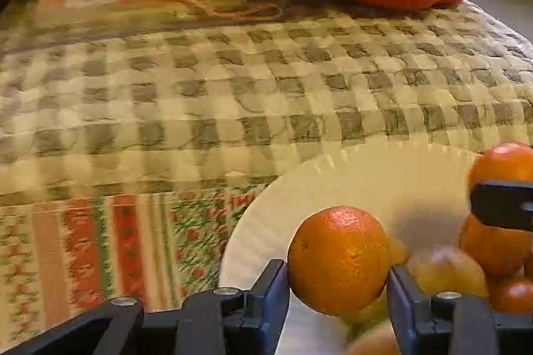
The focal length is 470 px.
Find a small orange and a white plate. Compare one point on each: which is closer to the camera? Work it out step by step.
Small orange: pixel (338, 252), depth: about 14.3 cm
White plate: pixel (412, 184), depth: about 28.4 cm
Depths: 14.3 < 28.4
Answer: small orange
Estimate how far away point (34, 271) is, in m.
0.219
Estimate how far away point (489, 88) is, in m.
0.349
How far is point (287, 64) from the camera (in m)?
0.319
